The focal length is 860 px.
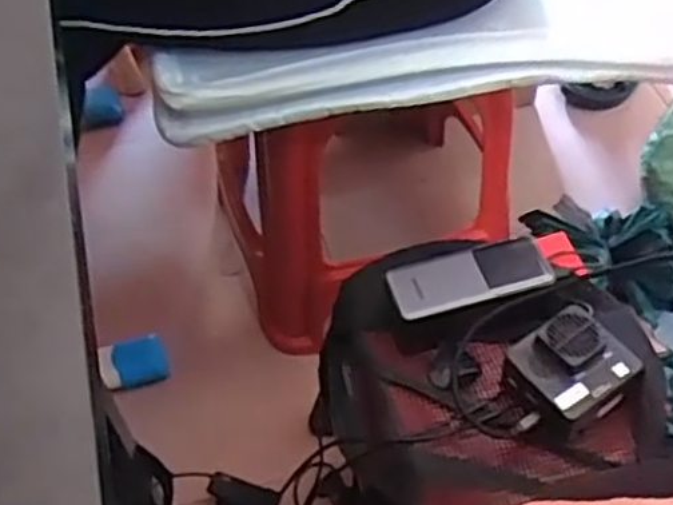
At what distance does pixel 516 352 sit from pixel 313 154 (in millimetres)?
405

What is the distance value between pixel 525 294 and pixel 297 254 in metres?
0.426

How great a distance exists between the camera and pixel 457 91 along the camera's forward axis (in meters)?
0.757

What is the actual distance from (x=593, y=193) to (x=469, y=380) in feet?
3.023

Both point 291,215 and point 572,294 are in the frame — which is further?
point 291,215

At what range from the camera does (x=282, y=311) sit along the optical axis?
3.597 ft

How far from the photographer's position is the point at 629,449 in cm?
63.5

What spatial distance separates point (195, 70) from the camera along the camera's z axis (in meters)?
0.752

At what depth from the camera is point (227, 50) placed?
741mm

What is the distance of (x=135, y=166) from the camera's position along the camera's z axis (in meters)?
1.389

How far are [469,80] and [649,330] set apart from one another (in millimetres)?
498

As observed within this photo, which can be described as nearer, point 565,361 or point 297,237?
point 565,361

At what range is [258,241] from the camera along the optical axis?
1054 millimetres

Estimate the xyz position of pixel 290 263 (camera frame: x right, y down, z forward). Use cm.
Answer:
(-5.6, 1.4, 105.3)

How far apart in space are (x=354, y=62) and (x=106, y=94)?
0.819 metres

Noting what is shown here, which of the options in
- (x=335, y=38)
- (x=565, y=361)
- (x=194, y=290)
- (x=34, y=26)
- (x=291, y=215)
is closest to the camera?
(x=34, y=26)

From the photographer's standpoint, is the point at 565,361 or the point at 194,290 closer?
the point at 565,361

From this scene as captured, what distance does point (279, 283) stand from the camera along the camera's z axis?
1078 millimetres

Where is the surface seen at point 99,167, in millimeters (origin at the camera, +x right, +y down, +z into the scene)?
(-376, -135, 1382)

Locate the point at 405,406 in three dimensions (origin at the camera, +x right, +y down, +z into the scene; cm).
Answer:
(5.3, 11.9, 65.7)

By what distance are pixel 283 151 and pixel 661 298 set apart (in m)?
0.523

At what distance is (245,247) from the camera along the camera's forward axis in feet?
3.580

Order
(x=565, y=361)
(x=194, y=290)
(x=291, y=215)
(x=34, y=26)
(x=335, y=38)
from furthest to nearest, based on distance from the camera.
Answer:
(x=194, y=290) → (x=291, y=215) → (x=335, y=38) → (x=565, y=361) → (x=34, y=26)
